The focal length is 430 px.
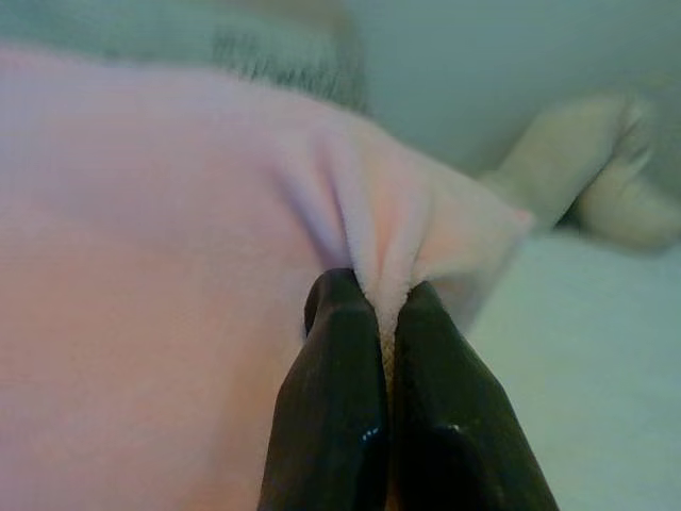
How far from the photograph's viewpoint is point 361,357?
2.53 inches

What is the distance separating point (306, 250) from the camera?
0.350 feet

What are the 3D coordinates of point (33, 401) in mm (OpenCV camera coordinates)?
(-57, 28, 79)

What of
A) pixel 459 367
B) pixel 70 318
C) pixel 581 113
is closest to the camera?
pixel 459 367

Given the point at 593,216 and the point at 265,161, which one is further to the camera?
the point at 593,216

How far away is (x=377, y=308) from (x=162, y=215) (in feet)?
0.210

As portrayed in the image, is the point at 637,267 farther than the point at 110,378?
Yes

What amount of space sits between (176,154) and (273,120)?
2.9 cm

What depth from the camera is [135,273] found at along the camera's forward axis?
0.101 m

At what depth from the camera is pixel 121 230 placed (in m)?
0.107

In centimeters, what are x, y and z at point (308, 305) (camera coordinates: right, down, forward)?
(-0.6, 1.1, 8.4)

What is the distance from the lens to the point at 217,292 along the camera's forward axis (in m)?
0.101

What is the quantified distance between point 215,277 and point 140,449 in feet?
0.130

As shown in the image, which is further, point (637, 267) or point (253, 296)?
point (637, 267)

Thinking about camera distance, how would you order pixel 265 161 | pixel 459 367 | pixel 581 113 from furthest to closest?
1. pixel 581 113
2. pixel 265 161
3. pixel 459 367

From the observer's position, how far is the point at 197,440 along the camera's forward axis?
0.257ft

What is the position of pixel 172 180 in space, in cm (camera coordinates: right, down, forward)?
(-4.6, -1.9, 11.7)

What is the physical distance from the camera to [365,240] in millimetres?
91

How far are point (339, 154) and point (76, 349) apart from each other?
0.073 meters

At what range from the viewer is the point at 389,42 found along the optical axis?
826 millimetres

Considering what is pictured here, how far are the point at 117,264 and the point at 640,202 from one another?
103.8 centimetres

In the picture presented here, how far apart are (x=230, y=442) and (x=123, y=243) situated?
57 mm

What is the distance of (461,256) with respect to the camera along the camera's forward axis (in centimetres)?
10.2
